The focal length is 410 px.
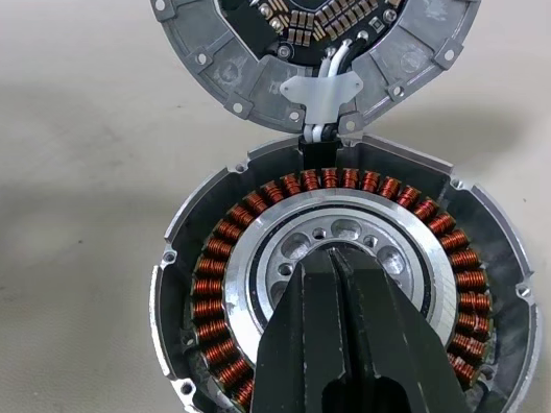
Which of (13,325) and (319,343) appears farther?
(13,325)

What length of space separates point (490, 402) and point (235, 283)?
0.221ft

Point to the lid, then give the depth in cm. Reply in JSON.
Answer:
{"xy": [315, 32], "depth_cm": 11.6}

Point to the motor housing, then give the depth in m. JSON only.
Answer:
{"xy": [406, 227], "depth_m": 0.109}

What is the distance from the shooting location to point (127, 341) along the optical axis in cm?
12.2

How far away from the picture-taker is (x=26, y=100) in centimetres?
18.5

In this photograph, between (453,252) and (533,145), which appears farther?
(533,145)

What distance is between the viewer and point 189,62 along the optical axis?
0.377ft

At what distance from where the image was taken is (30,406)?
113mm

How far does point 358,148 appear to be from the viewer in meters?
0.124

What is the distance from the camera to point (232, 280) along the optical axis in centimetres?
10.8

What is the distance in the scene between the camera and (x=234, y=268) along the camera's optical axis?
0.108m

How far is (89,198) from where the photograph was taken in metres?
0.153

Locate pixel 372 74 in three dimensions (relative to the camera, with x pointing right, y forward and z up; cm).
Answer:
(2.8, 11.7, 3.8)

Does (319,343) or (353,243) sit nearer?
(319,343)

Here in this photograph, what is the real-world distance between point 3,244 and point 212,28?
0.105m

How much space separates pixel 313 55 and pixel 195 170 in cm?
6.3

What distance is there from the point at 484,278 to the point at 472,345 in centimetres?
1.8

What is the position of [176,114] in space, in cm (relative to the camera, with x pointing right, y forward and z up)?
(-4.1, 17.4, 3.9)
